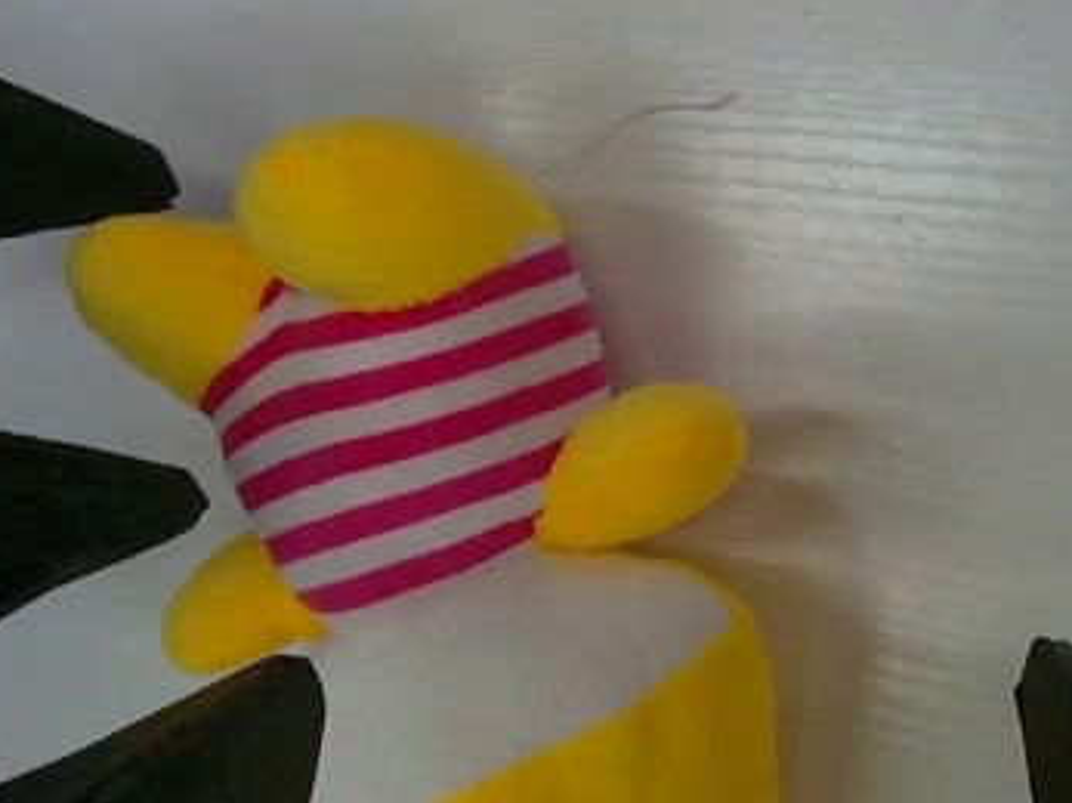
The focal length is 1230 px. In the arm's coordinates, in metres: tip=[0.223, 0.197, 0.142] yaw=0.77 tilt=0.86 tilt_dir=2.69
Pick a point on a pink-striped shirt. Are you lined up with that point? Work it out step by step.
Pink-striped shirt: pixel (390, 440)
Where the gripper would land if lowered vertically: (895, 563)
Offset right in the picture: about -0.075 m
Offset up in the picture: about 0.029 m
Picture right, in the arm's axes = (cos(yaw), sin(yaw)) = (cos(0.77), sin(0.77)) = (0.718, 0.696)
Picture up, in the arm's axes = (-sin(yaw), cos(yaw)) = (-0.696, 0.718)
Move = offset right * picture right + offset up * picture up = -0.075 * (0.718, 0.696) + 0.029 * (-0.696, 0.718) = (-0.074, -0.031) m
Goal = tip + move = (0.223, 0.197) + (-0.074, -0.031) = (0.149, 0.166) m
Distance to move = sqrt((-0.074)^2 + (-0.031)^2) = 0.080 m
Lined up (within 0.02 m)? 0.080 >= 0.02, so no
